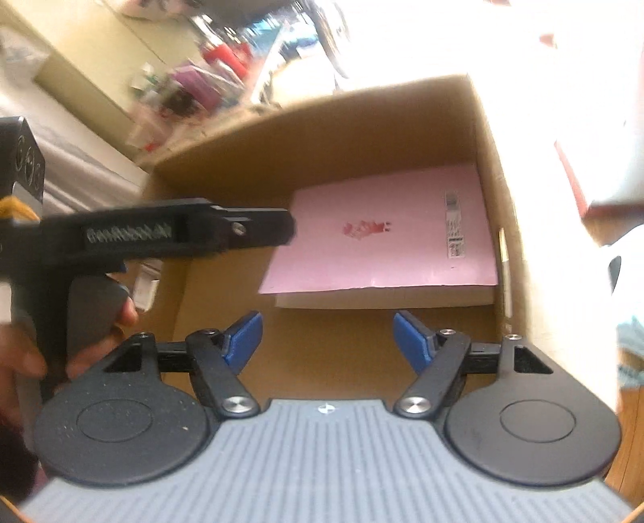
depth of pixel (x=133, y=168) (cm): 117.0
pixel (x=236, y=187) z-depth (cm): 34.9
camera depth of pixel (x=237, y=130) (cm): 26.3
pixel (x=216, y=179) depth estimate (cm): 33.7
